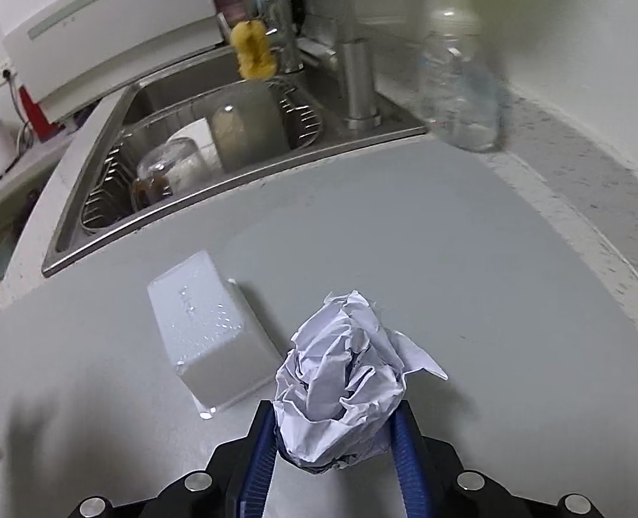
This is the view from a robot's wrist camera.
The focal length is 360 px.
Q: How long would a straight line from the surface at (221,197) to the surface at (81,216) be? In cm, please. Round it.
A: roughly 19 cm
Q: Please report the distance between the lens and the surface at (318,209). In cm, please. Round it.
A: It's about 26 cm away.
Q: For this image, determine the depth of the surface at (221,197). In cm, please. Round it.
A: 30 cm.
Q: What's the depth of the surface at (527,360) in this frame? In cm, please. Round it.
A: About 16 cm from the camera.
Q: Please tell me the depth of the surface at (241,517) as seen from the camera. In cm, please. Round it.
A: I'd estimate 6 cm.
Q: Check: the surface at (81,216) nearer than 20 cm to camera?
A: no
